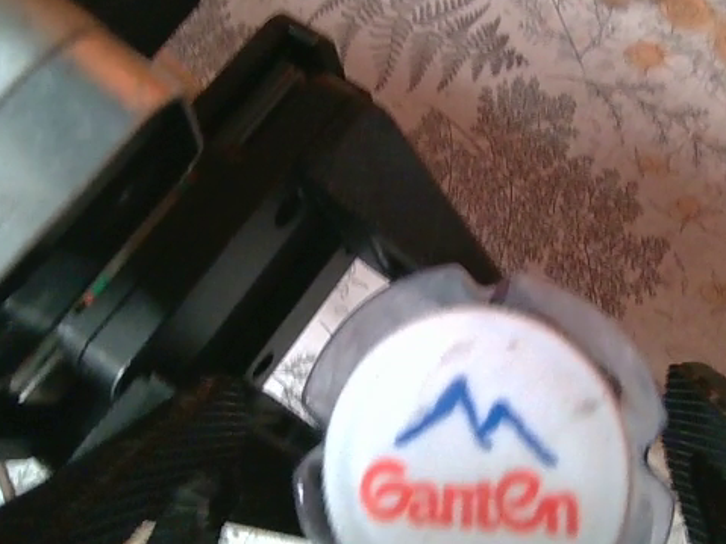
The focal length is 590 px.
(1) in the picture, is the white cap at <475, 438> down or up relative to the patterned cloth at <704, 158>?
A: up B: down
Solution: B: down
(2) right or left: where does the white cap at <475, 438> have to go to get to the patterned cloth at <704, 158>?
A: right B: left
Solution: A: right
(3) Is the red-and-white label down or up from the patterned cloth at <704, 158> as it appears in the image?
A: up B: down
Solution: B: down
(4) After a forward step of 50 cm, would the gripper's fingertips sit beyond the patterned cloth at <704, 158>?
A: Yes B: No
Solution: A: Yes
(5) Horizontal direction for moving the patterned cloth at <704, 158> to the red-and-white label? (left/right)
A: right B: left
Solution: B: left
